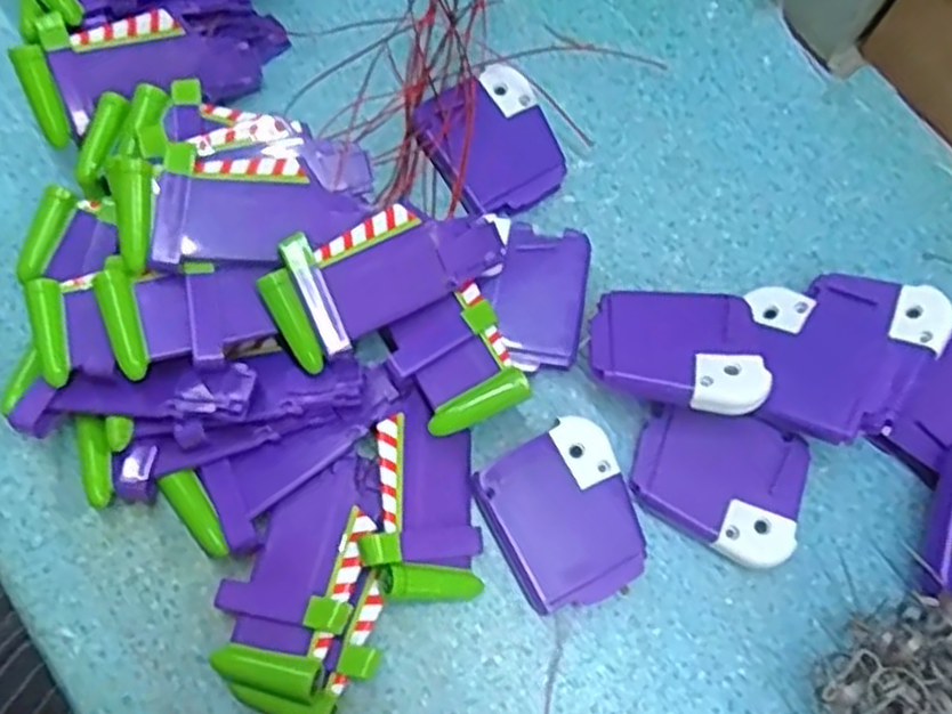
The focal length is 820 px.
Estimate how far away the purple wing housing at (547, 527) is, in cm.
29.8
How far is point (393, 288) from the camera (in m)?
0.294
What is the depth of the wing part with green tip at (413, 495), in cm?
29.1
